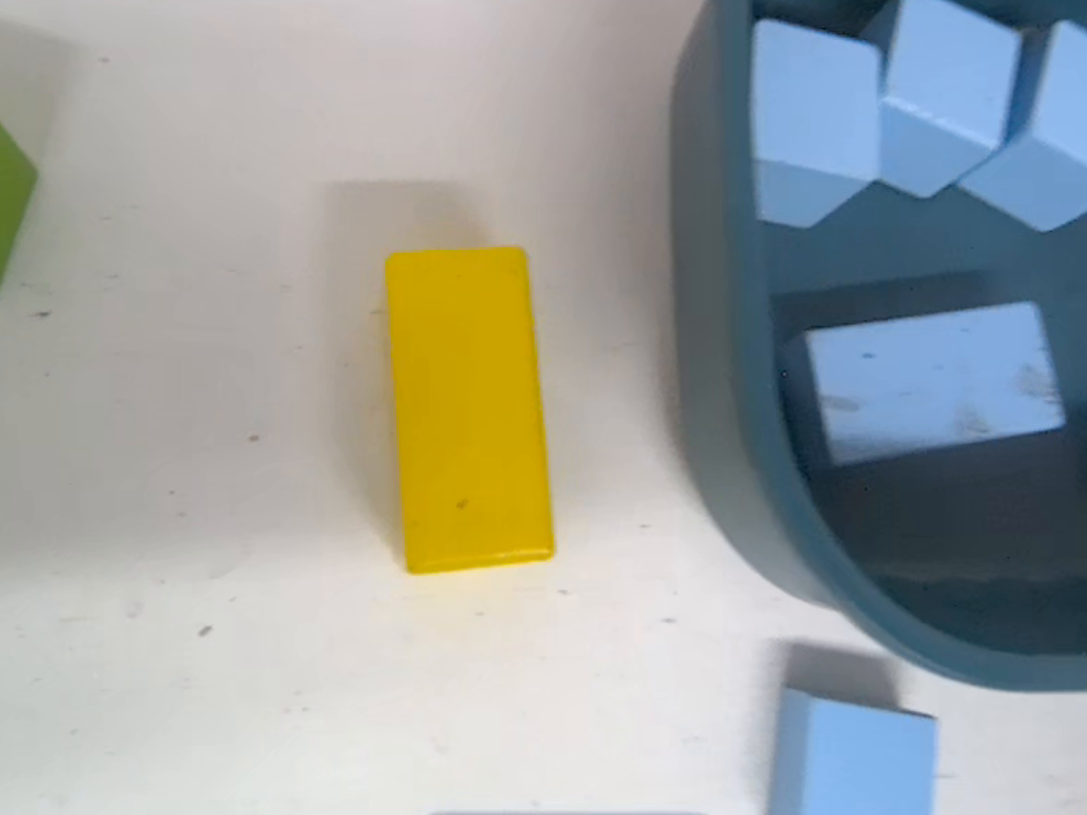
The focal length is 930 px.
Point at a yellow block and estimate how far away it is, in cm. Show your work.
Position in the image: (474, 485)
Edges: (456, 251), (480, 566)
Apparent size = sqrt((480 - 456)**2 + (566 - 251)**2) = 316 px
Actual size ~ 5.6 cm
Depth = focal length * actual size / apparent size = 930 * 5.6 / 316 = 16.5 cm
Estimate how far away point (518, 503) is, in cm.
17.3
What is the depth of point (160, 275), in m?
0.195
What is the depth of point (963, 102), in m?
0.209
